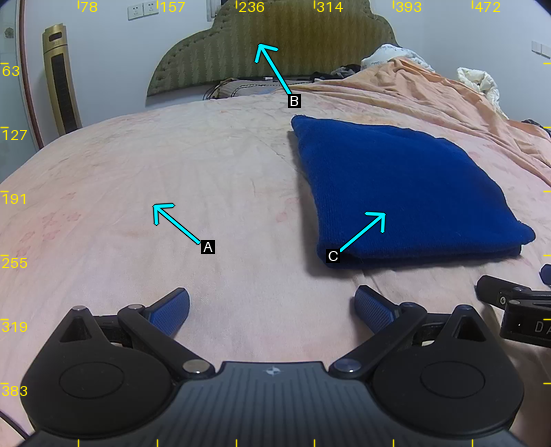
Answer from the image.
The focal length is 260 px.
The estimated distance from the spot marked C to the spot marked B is 149 centimetres.
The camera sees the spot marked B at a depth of 122 centimetres.
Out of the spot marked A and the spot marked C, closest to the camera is the spot marked C.
